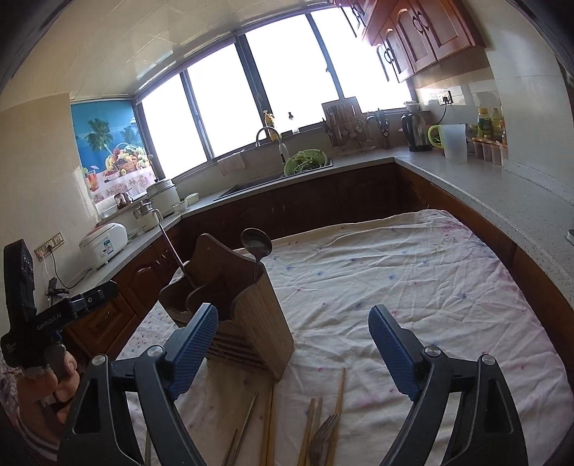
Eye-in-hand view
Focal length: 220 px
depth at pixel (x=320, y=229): 54.1 cm
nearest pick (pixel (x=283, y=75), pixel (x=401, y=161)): Pixel (x=401, y=161)
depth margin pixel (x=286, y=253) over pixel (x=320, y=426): 35.3 cm
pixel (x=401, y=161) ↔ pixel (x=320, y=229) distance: 69.9 cm
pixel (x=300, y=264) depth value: 48.3 cm
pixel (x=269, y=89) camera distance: 156.7 cm
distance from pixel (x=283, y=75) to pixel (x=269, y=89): 18.1 cm
